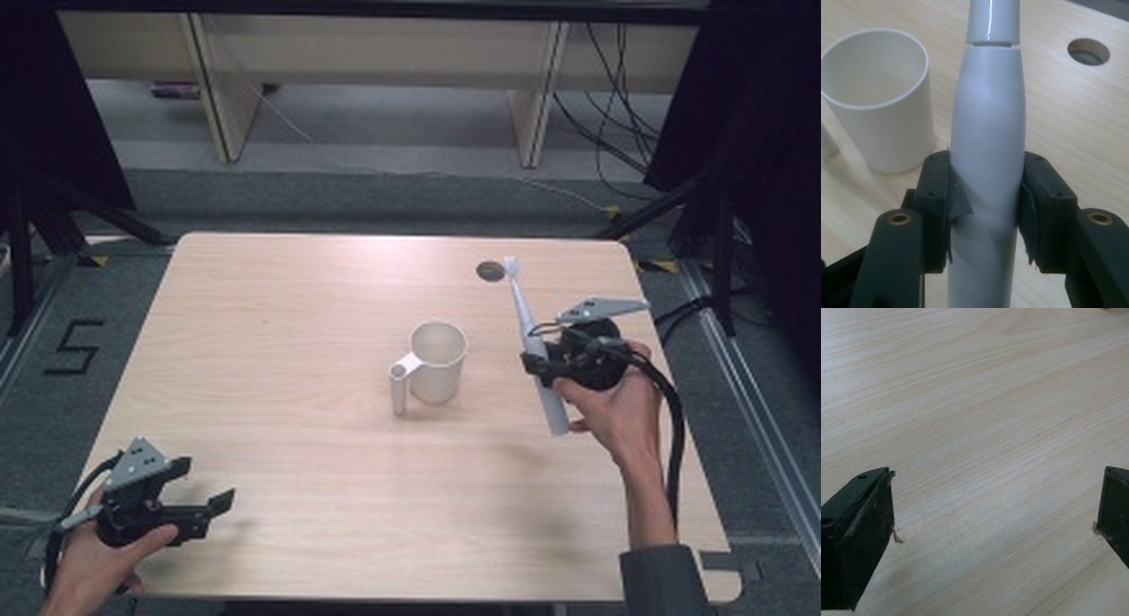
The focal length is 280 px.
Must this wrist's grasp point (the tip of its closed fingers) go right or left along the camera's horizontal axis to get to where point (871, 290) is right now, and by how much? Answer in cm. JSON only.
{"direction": "left", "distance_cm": 1.9}

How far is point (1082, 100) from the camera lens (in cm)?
31.2

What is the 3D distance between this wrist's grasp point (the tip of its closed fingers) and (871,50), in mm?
154

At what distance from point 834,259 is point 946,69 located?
227mm

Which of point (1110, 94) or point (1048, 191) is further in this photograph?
point (1110, 94)

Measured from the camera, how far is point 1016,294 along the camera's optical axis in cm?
21.3

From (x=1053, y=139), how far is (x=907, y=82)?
0.496 ft

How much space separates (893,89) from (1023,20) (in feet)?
0.758

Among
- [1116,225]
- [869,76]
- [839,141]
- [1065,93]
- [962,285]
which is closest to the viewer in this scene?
[1116,225]

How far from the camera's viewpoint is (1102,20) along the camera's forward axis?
39.1cm

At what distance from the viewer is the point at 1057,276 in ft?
0.724

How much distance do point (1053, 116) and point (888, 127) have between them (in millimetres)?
181

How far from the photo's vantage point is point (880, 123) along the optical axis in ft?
0.597

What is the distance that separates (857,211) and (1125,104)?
0.295 m

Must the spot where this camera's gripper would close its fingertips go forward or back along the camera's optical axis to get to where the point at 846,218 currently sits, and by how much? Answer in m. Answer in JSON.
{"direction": "forward", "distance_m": 0.118}

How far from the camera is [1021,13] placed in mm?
390

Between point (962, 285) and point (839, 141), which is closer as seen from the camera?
point (962, 285)

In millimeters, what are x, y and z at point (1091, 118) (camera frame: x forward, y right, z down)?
(299, 121, -37)

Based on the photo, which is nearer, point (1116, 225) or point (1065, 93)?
point (1116, 225)

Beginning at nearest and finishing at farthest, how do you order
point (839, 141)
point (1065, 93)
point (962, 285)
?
point (962, 285), point (839, 141), point (1065, 93)

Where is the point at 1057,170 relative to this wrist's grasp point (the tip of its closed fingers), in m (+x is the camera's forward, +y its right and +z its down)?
(0.154, 0.076, 0.009)

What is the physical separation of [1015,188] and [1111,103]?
0.268m

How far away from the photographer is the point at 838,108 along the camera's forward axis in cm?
17.0

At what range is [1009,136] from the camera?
85mm

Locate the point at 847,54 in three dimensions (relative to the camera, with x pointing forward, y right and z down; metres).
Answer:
(0.201, -0.095, -0.074)

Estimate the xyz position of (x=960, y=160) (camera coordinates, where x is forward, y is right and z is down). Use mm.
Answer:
(88, -5, 2)

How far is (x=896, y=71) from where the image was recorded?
22.8 centimetres
